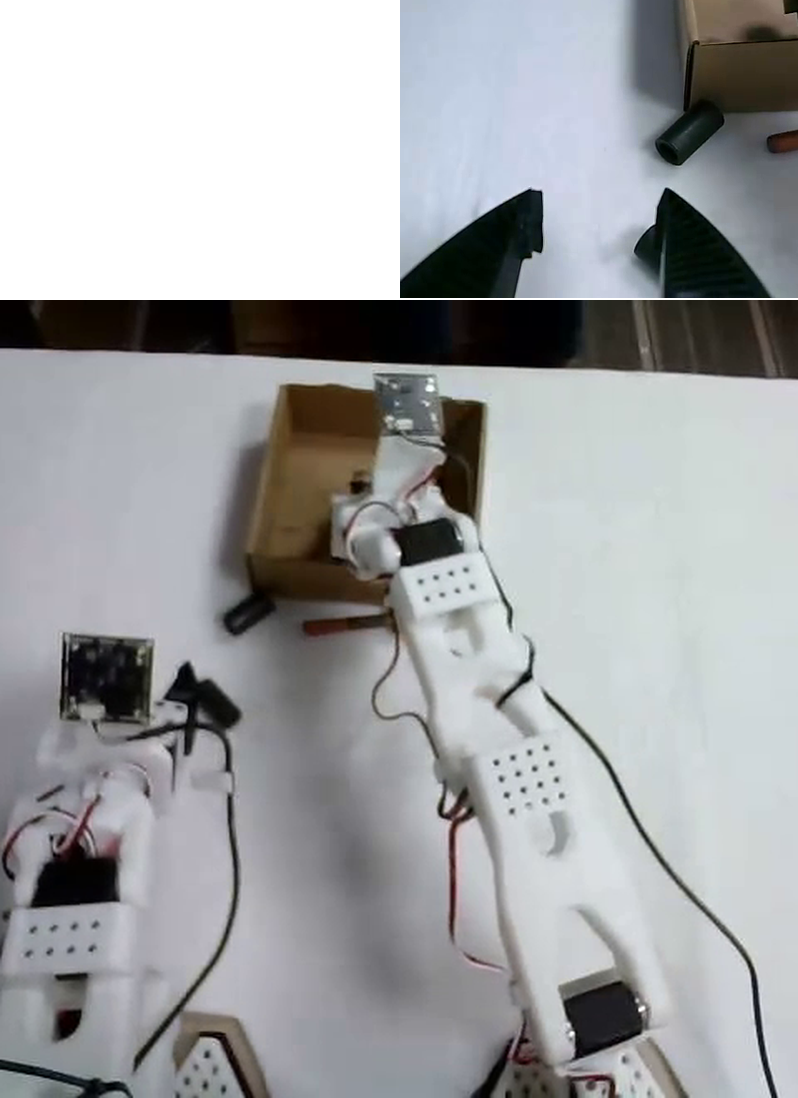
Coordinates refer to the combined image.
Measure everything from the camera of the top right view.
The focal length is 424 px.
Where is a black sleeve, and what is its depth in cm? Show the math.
Position in the image: (690, 133)
Endpoints: (662, 158), (716, 107)
Span in pixels = sqrt((716 - 662)^2 + (158 - 107)^2) = 74 px
True span ≈ 3.8 cm
Depth = focal length * true span / span in pixels = 424 * 3.8 / 74 = 21.8 cm
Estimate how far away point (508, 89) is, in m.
0.275
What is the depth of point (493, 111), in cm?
26.5
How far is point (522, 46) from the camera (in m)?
0.299
